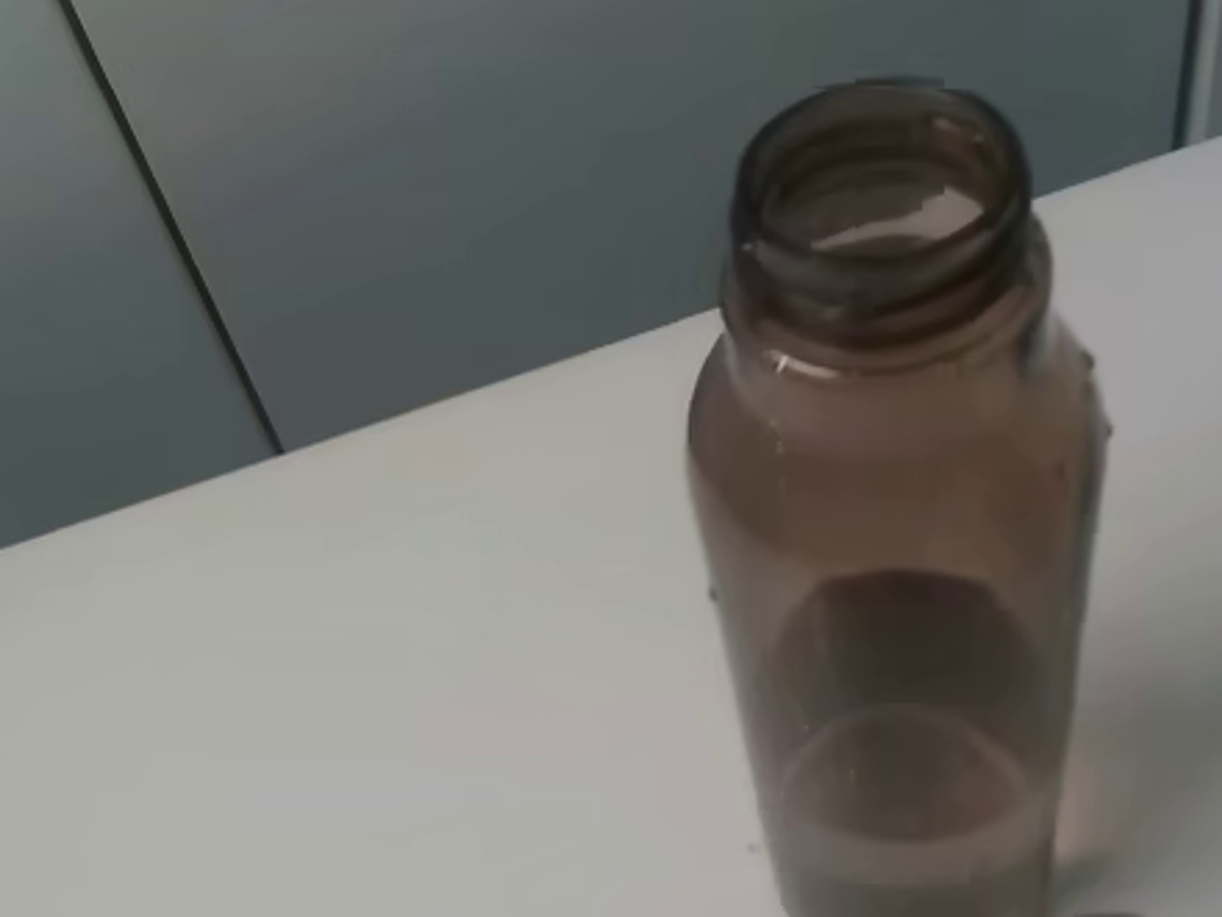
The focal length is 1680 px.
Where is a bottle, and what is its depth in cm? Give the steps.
Pixel: (901, 607)
Opposite edges: (692, 505), (1092, 555)
Span in pixels = √((1092 - 692)² + (555 - 505)²) = 403 px
Real span ≈ 6.6 cm
Depth = focal length · real span / span in pixels = 1680 · 6.6 / 403 = 27.5 cm
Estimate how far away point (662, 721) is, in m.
0.436
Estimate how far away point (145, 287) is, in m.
0.642
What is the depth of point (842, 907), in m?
0.356
